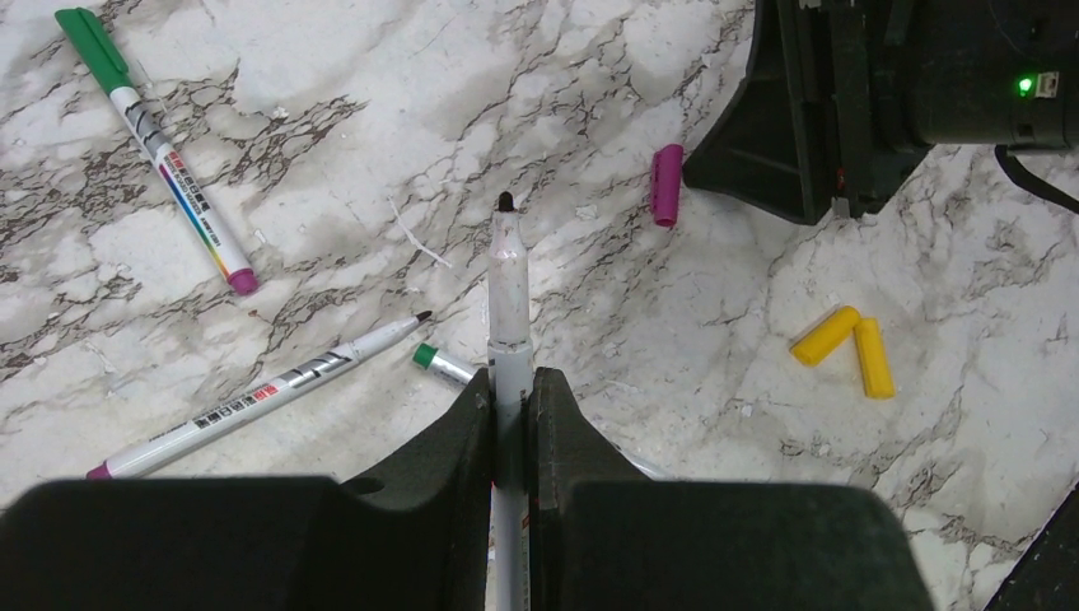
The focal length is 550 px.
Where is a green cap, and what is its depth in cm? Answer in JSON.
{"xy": [92, 35], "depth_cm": 22.7}
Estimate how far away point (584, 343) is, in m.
0.26
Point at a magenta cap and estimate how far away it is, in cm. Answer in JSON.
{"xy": [668, 158], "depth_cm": 27.6}
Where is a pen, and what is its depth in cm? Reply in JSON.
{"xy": [110, 77], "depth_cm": 22.5}
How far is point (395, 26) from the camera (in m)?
0.27
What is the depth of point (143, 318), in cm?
21.6
